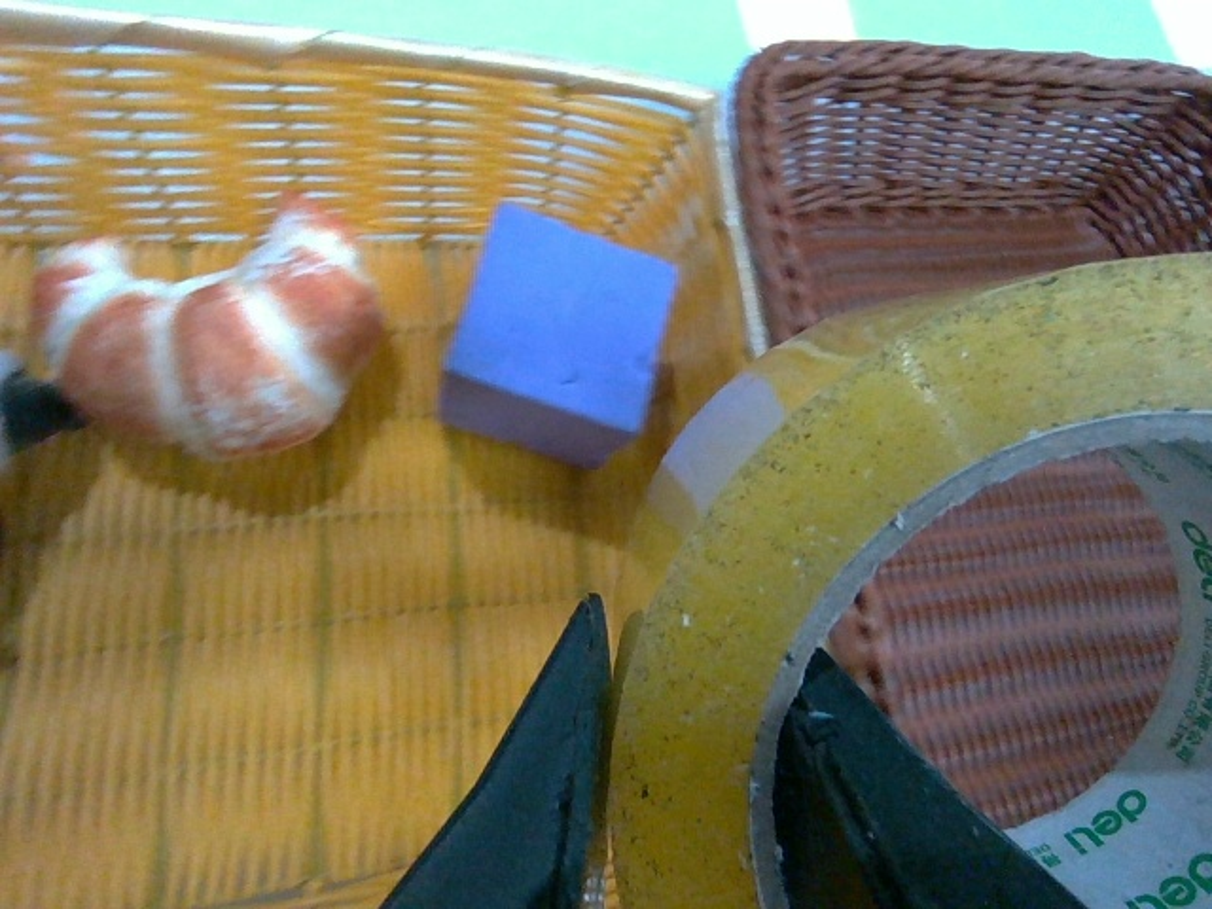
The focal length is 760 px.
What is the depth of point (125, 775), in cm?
21.7
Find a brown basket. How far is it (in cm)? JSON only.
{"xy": [945, 133], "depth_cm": 31.9}
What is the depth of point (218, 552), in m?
0.240
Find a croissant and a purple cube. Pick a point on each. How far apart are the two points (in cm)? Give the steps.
Croissant: at (199, 349), depth ≈ 21.0 cm
Purple cube: at (559, 330), depth ≈ 22.6 cm
Difference across the image ≈ 10.0 cm
Depth difference = 22.6 − 21.0 = 1.6 cm
Total distance = √(difference across the image² + depth difference²) = √(10.0² + 1.6²) = 10.1 cm
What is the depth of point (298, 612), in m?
0.240
